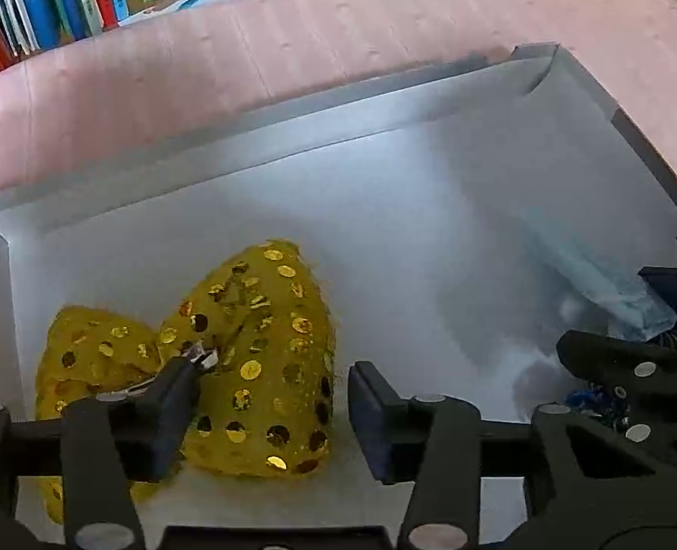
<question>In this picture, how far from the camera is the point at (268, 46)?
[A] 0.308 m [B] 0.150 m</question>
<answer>A</answer>
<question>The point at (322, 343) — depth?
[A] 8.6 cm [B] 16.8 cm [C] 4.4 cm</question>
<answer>B</answer>
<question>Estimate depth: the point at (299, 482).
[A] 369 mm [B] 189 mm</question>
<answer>B</answer>
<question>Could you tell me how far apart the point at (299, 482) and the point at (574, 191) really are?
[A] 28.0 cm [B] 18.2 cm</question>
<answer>B</answer>
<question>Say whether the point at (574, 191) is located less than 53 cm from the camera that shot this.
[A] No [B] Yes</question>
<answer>B</answer>
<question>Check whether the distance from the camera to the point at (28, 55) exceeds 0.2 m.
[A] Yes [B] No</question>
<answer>A</answer>
